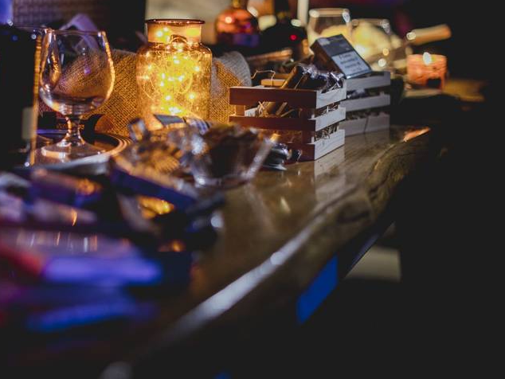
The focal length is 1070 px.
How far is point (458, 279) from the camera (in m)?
2.128
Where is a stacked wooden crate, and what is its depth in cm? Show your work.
Location: (302, 124)
Endpoints: (229, 98), (344, 132)
Size in pixels = √((344 − 229)² + (132 − 98)²) = 120 px
True size ≈ 18.0 cm
Distance = focal length × true size / size in pixels = 1070 × 18.0 / 120 = 160.5 cm
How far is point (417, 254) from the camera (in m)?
2.137
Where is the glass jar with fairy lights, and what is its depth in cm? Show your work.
Location: (174, 70)
Endpoints: (173, 115), (174, 20)
Size in pixels = √((174 − 173)² + (115 − 20)²) = 95 px
True size ≈ 14.9 cm
Distance = focal length × true size / size in pixels = 1070 × 14.9 / 95 = 167.8 cm
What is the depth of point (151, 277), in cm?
109.2
